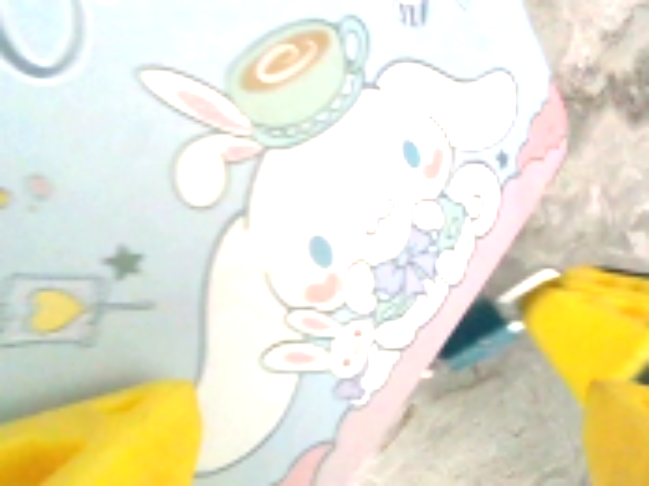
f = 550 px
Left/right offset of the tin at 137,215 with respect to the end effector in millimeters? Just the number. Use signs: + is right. -43
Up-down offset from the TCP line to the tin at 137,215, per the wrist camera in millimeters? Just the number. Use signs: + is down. -29
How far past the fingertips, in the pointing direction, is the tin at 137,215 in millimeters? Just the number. 14
